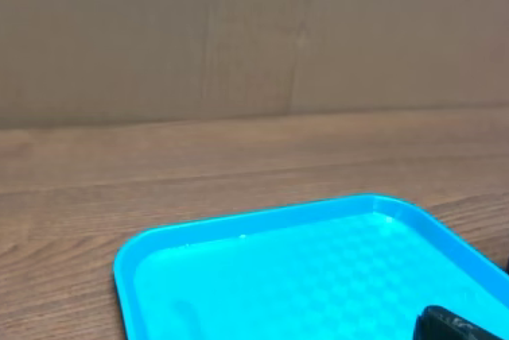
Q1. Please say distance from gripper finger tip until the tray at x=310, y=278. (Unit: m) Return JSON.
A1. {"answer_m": 0.282}

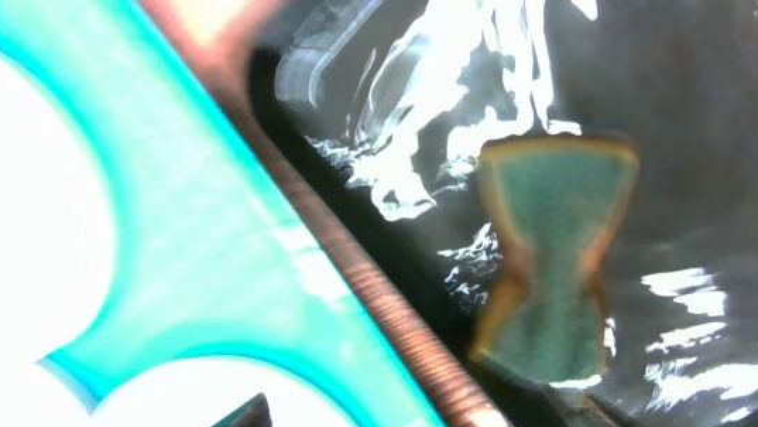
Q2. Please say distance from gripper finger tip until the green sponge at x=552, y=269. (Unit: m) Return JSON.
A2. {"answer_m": 0.120}

